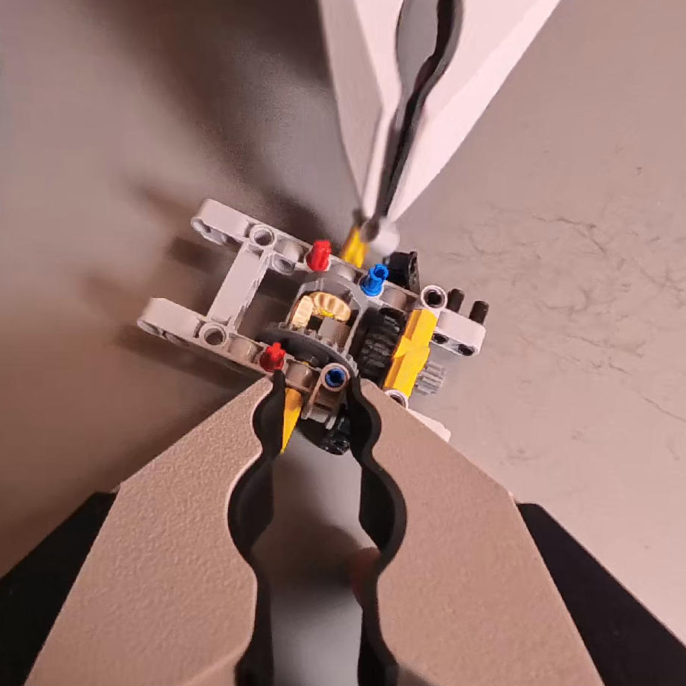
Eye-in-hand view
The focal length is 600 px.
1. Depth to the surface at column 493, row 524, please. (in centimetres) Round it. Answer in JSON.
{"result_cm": 9}
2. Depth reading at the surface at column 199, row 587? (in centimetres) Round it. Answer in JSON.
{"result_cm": 7}
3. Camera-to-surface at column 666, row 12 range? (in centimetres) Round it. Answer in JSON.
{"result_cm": 26}
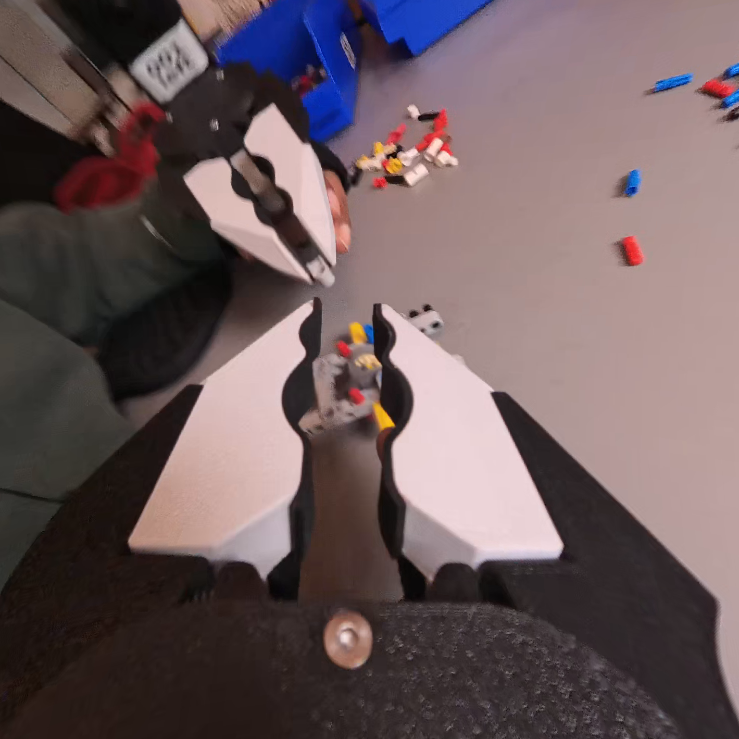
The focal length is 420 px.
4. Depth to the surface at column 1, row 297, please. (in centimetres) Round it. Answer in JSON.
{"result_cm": 32}
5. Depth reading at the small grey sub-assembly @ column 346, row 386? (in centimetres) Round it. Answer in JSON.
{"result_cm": 21}
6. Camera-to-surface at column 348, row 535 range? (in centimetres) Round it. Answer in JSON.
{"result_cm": 19}
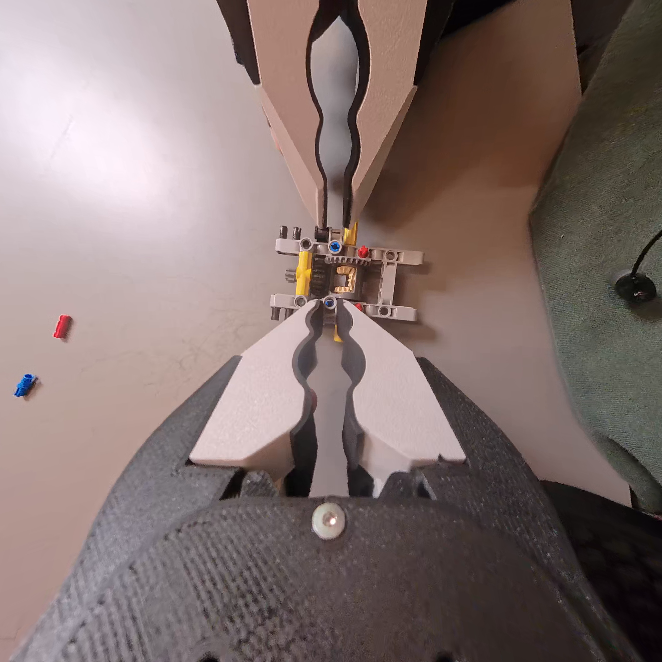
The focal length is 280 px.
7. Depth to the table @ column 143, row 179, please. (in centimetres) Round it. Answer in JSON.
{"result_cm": 19}
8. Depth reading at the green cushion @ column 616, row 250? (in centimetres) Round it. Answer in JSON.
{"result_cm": 14}
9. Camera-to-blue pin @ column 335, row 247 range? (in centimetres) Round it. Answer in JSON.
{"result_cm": 16}
